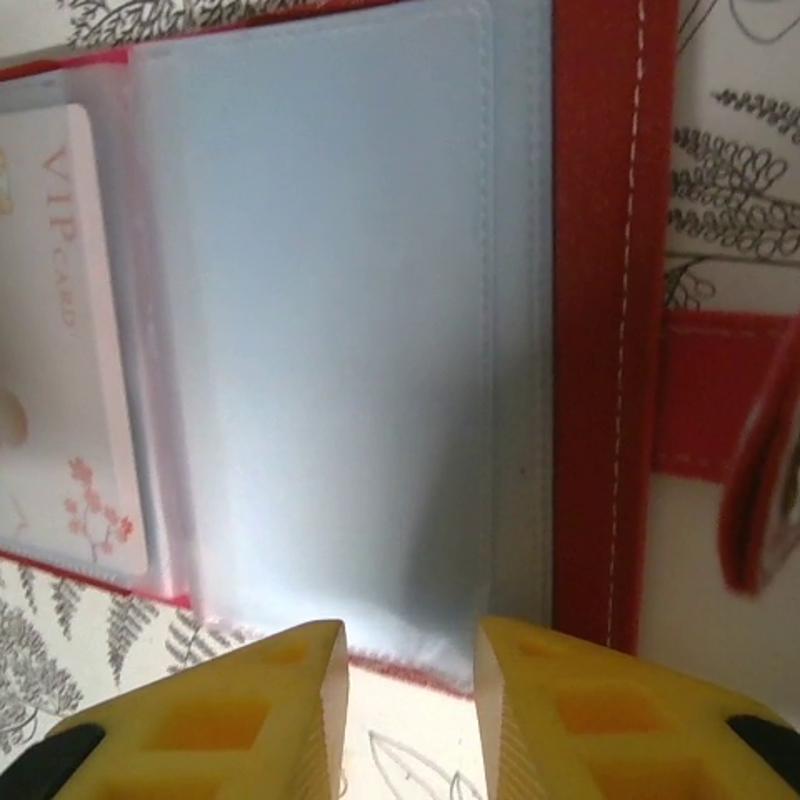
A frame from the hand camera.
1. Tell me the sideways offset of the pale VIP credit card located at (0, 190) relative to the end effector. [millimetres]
left by 75
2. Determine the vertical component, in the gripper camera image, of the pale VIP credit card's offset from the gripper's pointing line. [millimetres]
up by 56
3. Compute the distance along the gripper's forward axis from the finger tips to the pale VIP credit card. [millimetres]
54
